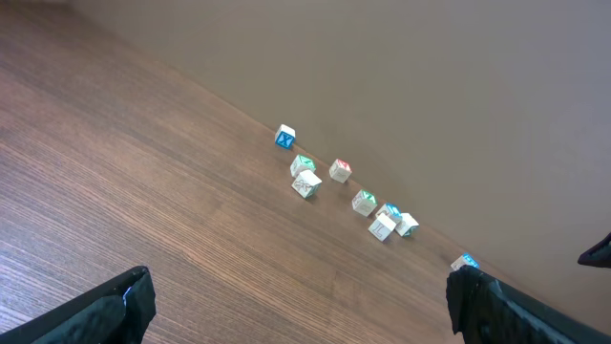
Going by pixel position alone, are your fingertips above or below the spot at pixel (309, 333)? above
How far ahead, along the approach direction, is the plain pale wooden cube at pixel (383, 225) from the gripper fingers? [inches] 13.5
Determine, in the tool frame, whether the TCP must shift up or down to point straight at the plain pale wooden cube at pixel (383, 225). down
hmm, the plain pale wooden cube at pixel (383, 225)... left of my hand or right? right
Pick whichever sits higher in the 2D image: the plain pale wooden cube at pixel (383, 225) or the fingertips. the plain pale wooden cube at pixel (383, 225)
